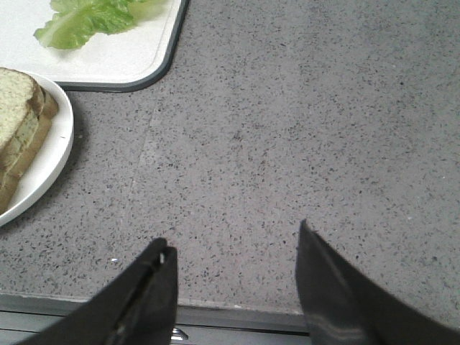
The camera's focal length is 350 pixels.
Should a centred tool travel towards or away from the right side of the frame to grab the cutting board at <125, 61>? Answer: away from
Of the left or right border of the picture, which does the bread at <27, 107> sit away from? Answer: right
